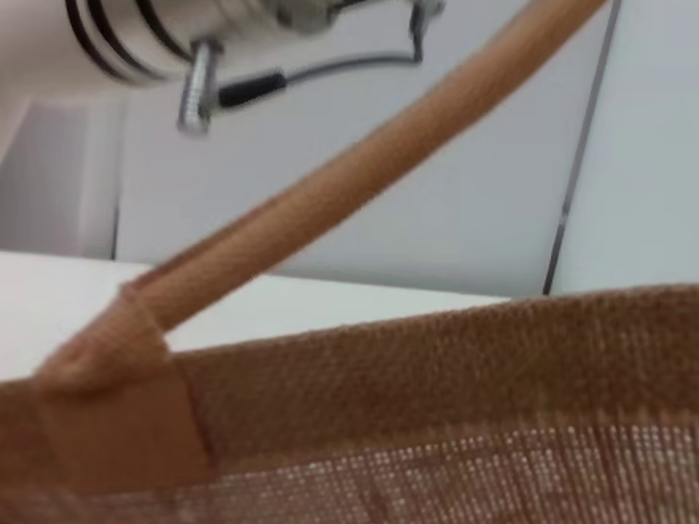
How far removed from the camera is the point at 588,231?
0.866 meters

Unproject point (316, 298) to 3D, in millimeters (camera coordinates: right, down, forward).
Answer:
(-28, 31, 802)

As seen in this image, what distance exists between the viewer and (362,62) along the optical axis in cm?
79.4

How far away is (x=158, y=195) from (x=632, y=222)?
392mm

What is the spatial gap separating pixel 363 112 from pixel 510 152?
14.7 centimetres

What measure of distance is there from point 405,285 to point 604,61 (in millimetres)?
268

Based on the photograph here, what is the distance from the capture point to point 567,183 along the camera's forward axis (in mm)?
898

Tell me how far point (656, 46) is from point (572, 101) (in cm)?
11.0

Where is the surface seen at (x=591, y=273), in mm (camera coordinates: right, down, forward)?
(217, 10, 860)

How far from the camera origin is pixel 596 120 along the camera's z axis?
0.862 metres

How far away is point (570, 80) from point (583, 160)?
74 millimetres

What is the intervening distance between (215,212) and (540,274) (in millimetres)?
323

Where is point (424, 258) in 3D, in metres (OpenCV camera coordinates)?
(0.070, -0.003, 0.897)

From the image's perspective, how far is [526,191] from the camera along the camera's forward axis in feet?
2.928

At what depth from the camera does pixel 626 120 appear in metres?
0.813

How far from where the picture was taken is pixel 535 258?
0.924 meters

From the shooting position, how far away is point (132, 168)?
0.785 m

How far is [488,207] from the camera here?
89.1 cm
